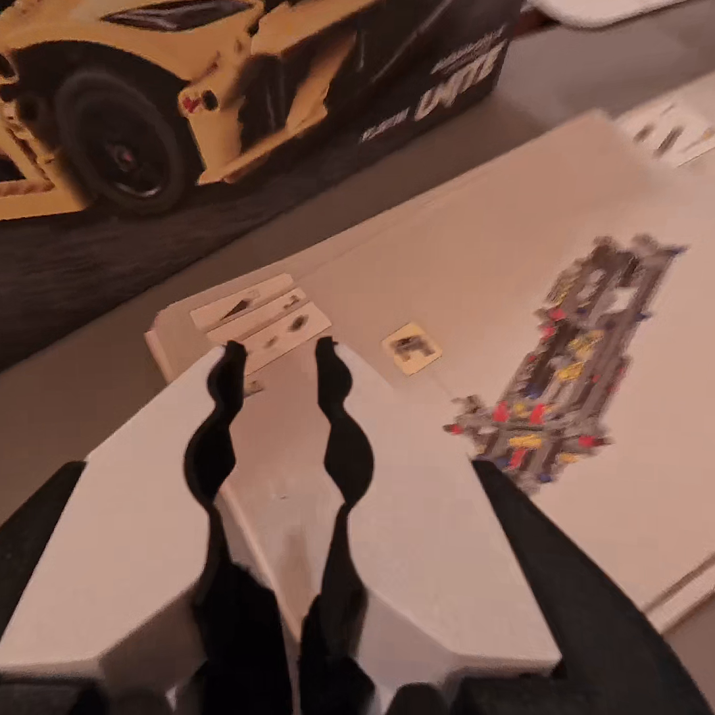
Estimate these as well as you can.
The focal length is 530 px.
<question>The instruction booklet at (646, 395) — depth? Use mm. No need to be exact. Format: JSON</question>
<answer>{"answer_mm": 240}</answer>
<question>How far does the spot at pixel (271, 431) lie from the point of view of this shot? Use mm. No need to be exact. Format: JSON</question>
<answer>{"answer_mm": 222}</answer>
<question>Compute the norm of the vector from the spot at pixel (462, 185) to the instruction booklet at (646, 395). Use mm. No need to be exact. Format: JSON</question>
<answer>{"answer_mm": 134}</answer>
